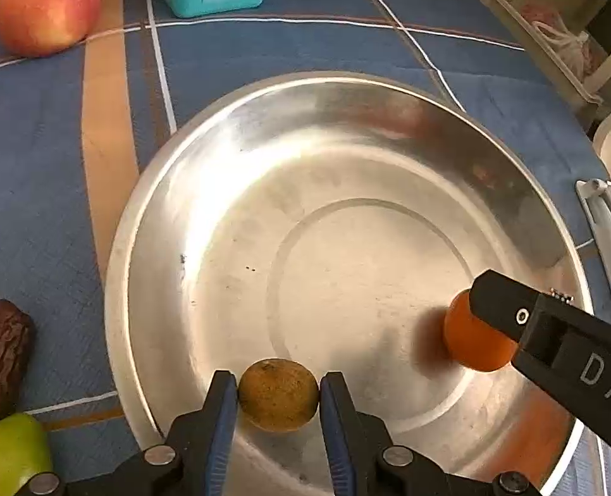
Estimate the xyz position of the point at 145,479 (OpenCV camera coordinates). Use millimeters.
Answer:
(-31, 45, 61)

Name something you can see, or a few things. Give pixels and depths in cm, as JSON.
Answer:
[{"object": "biggest apple", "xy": [45, 1], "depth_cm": 15.6}, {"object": "small brown round fruit", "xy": [278, 395], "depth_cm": 11.2}, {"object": "steel bowl", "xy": [203, 164], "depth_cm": 16.0}]

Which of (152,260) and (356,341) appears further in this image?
(356,341)

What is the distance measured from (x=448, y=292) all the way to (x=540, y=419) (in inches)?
3.36

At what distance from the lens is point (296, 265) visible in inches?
6.90

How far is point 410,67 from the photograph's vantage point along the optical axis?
263 millimetres

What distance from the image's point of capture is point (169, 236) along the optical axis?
0.147 m

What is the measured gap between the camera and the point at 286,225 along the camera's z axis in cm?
18.2

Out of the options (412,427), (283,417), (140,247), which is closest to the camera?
(283,417)

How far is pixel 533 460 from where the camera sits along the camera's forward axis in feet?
0.469

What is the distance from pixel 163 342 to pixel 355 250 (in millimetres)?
99

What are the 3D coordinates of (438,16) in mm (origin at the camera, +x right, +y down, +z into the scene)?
(136, -232, 323)

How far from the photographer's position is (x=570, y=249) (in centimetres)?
18.6

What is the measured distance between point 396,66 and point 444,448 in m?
0.247

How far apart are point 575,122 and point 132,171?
0.405 meters

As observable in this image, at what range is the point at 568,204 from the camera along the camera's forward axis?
0.254 meters

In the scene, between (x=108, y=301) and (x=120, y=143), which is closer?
(x=108, y=301)

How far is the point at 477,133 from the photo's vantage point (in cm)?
20.2
